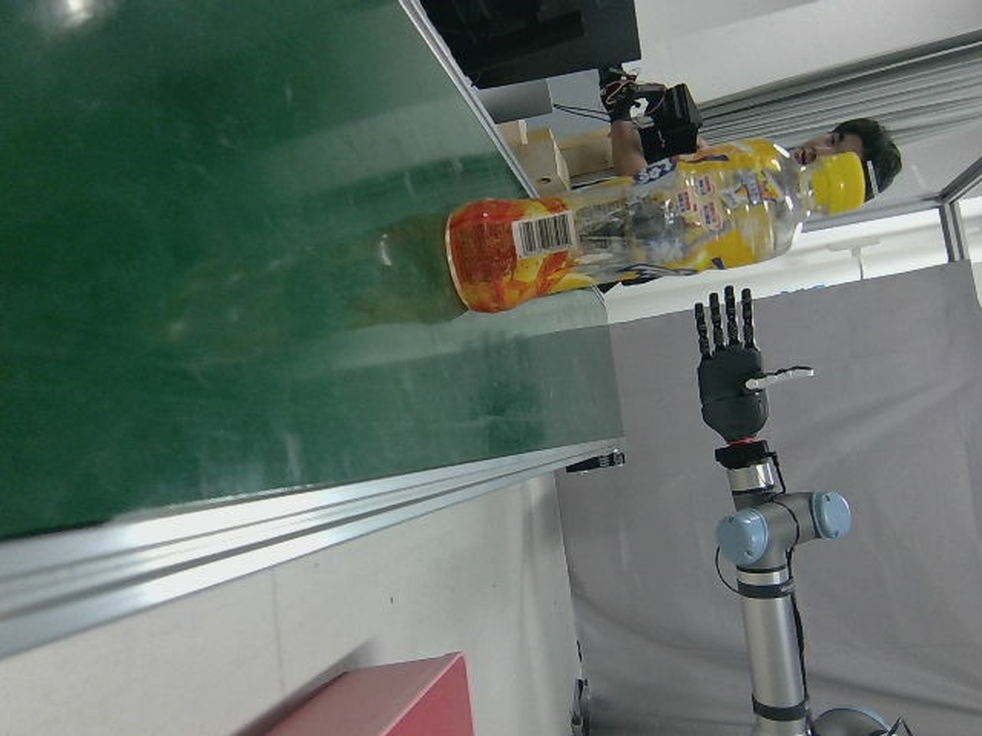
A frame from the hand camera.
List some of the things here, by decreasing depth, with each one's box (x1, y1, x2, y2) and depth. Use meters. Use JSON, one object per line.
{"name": "gray curtain", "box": [559, 262, 982, 736], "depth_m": 1.465}
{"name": "black monitor", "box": [422, 0, 641, 89], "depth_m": 1.093}
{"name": "red box", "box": [267, 653, 474, 736], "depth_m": 0.611}
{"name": "yellow plastic bottle", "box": [445, 140, 865, 311], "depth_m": 0.380}

